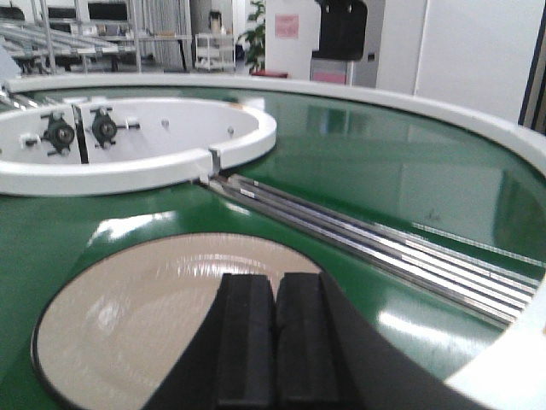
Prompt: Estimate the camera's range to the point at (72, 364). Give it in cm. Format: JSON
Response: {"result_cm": 27.3}

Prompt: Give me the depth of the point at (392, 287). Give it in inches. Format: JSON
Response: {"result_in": 16.5}

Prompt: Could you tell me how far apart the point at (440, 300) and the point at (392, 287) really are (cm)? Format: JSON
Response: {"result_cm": 4.4}

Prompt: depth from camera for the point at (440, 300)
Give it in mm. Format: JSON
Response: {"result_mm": 400}

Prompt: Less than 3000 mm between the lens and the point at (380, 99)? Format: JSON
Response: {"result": true}

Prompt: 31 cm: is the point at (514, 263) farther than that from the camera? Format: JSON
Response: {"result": true}

